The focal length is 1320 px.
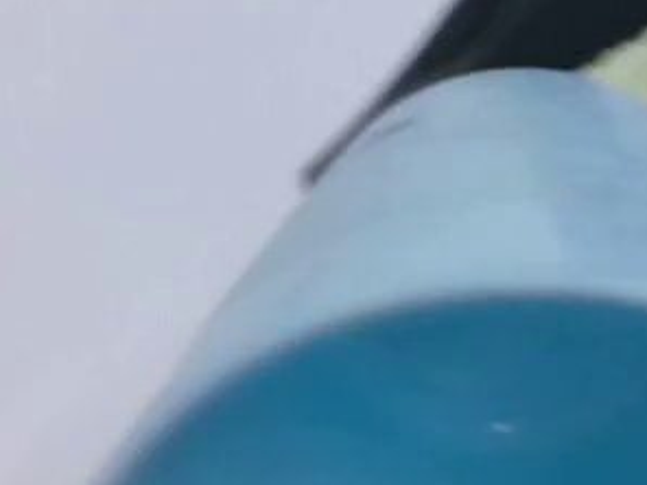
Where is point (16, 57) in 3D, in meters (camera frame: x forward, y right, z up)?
(0.497, -0.113, 0.068)

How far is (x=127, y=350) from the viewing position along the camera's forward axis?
58.1 cm

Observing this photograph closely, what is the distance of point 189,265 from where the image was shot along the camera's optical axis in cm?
58.4

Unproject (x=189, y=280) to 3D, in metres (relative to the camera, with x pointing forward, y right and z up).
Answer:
(0.588, -0.059, -0.017)

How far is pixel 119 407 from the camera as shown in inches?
23.00

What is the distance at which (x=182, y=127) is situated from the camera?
0.56 m

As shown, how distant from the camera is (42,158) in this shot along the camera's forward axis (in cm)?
52.0

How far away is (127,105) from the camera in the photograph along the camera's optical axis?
0.54 meters

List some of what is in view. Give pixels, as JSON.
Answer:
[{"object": "cup", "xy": [549, 355]}]

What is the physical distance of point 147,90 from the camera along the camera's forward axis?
21.43 inches

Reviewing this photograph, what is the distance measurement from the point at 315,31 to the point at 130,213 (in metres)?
0.12

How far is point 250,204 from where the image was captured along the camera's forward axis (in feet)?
1.97

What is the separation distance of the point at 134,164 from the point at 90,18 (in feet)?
0.21
